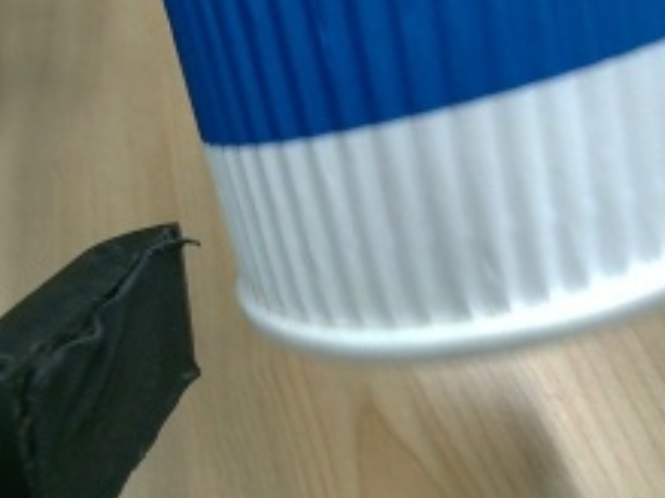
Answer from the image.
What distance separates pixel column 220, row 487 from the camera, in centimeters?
16.2 centimeters

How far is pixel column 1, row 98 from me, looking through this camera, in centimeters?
25.8 centimeters

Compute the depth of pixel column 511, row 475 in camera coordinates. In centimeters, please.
15.4 centimeters

